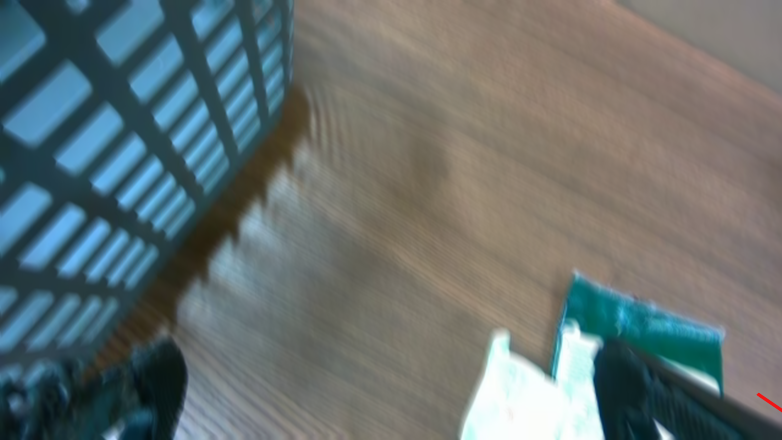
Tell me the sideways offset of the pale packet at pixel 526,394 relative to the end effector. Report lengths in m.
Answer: 0.099 to the right
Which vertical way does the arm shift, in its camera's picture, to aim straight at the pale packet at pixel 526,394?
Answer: down
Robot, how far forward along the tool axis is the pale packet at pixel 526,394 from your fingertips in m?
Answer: 0.136
